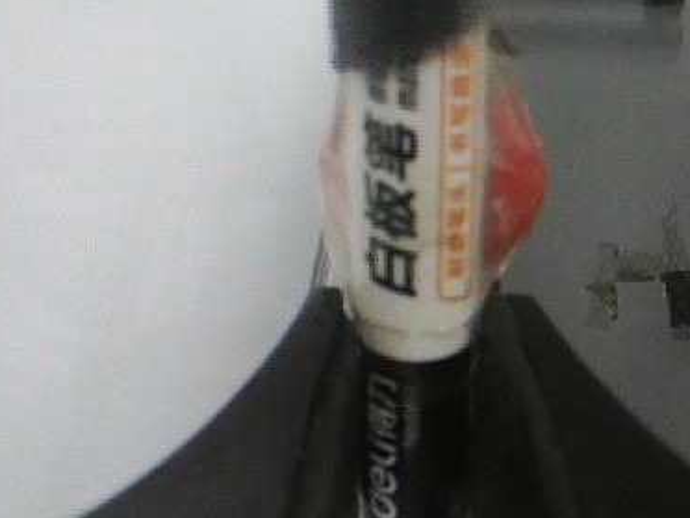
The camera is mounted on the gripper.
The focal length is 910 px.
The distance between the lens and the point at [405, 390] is 10.4 centimeters.
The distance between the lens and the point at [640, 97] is 108.2 centimeters.
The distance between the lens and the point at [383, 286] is 10.2 centimeters.
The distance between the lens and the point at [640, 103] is 108.1 centimeters.
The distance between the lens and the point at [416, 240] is 9.8 centimeters.
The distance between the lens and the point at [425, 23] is 8.6 centimeters.
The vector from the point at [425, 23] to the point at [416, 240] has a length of 2.4 centimeters.
